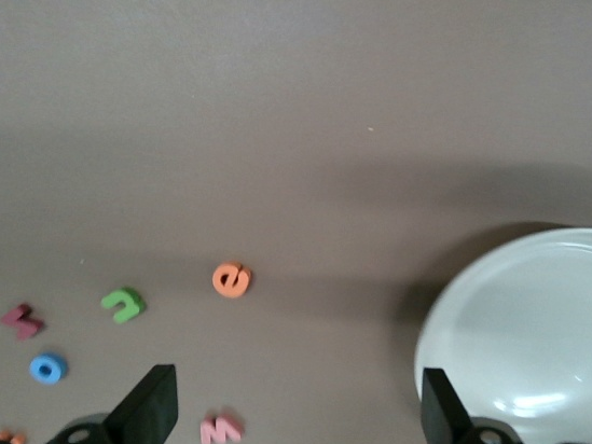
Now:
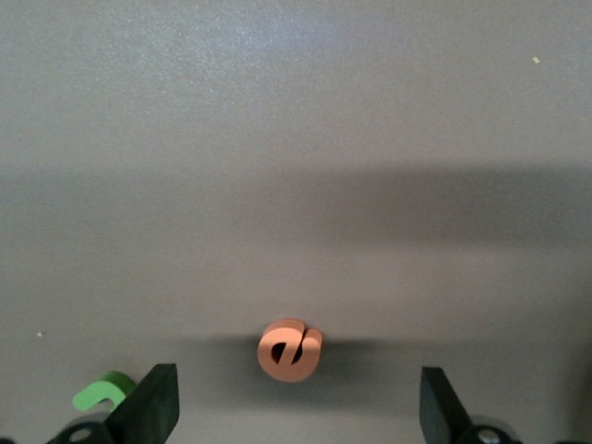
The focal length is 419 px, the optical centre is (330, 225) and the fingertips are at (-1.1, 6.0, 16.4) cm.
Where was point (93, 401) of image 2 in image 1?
[114, 303]
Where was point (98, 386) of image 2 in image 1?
[116, 294]
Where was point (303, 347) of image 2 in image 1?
[239, 276]
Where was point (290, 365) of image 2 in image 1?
[232, 286]
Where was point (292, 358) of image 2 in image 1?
[233, 282]
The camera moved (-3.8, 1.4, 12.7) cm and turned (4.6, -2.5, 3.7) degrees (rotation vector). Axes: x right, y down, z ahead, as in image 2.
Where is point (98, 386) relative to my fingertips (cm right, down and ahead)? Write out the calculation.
Match in image 1: (116, 294)
Lens distortion: small
Corrected for the turn = (116, 294) rotated by (-4.6, 2.5, -3.7) degrees = (141, 340)
Parallax in y = 340 - 386 = -46 px
Pixels from centre = 340 - 225 = 115 px
Depth = (focal length * move down - pixels from centre * move ahead) / parallax = (419 * 1.4 - 115 * 12.7) / (-46) = (586.6 - 1460.5) / (-46) = -873.9 / (-46) = 19.0 cm
Right of the camera ~ -10.7 cm
Down from the camera ~ 7.4 cm
From the fingertips = (right, down, depth) - fingertips = (-10.7, 7.4, 19.0) - (-1.1, 6.0, 16.4) = (-9.6, 1.4, 2.6) cm
Would closing now pinch that exact spot? no
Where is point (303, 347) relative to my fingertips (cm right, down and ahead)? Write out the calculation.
Match in image 1: (239, 276)
Lens distortion: small
Corrected for the turn = (239, 276) rotated by (-4.6, 2.5, -3.7) degrees = (261, 315)
Parallax in x = 261 - 303 = -42 px
Pixels from centre = 261 - 330 = -69 px
Depth = (focal length * move right - pixels from centre * move ahead) / parallax = (419 * (-3.8) - (-69) * 12.7) / (-42) = (-1592.2 - (-876.3)) / (-42) = -715.9 / (-42) = 17.0 cm
Right of the camera = (x - centre x) * depth / focal length = (303 - 330) * 17.0 / 419 = -1.1 cm
Down from the camera = (y - centre y) * depth / focal length = (347 - 225) * 17.0 / 419 = 4.9 cm
From the fingertips = (right, down, depth) - fingertips = (-1.1, 4.9, 17.0) - (-1.1, 6.0, 16.4) = (0.0, -1.1, 0.6) cm
Would closing now pinch that exact spot? maybe
